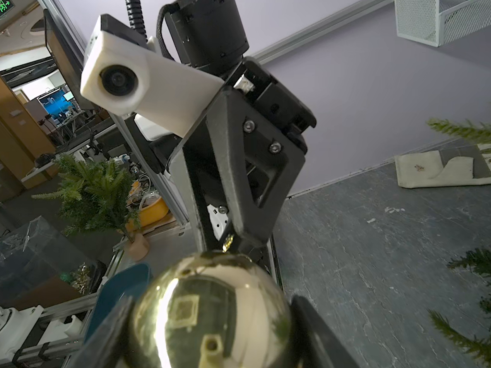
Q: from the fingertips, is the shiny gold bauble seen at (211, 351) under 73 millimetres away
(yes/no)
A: yes
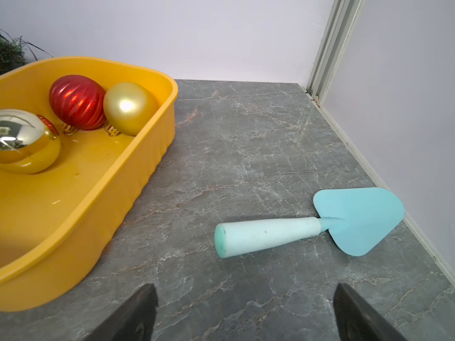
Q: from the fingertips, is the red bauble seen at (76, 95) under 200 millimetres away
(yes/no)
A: no
